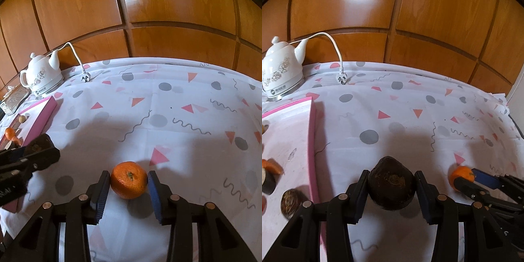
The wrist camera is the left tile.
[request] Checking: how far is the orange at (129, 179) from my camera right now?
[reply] The camera is 0.106 meters from the orange at (129, 179).
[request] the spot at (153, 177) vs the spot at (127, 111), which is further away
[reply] I think the spot at (127, 111).
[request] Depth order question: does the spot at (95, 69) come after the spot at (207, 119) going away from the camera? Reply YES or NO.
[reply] YES
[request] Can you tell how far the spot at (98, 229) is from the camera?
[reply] About 0.099 meters.
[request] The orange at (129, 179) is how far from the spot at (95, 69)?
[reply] ~0.443 meters
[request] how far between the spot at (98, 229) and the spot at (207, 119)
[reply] The distance is about 0.233 meters.
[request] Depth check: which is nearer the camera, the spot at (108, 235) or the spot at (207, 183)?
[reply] the spot at (108, 235)
